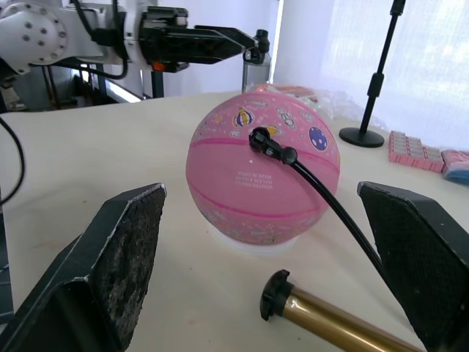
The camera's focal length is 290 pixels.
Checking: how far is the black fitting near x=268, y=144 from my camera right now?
roughly 9.9 inches
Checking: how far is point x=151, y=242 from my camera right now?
roughly 3.4 inches
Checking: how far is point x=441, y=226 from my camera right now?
roughly 2.6 inches
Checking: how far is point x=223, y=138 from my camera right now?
roughly 10.7 inches
